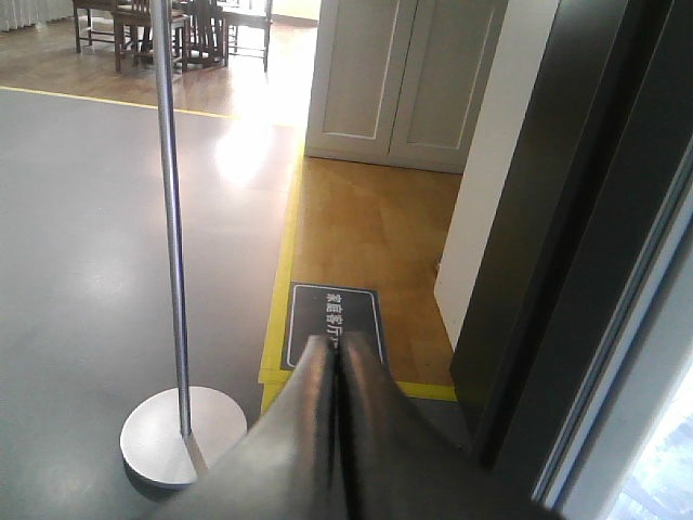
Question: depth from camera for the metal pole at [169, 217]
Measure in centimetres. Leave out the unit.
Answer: 93.9

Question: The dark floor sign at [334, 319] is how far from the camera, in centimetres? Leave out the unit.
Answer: 169.6

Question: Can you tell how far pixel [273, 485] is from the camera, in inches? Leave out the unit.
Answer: 2.5

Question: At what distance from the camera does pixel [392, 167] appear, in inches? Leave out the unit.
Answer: 118.7

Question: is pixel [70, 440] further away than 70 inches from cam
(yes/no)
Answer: no

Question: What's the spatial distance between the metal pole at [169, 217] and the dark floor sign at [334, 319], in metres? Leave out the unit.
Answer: 0.865

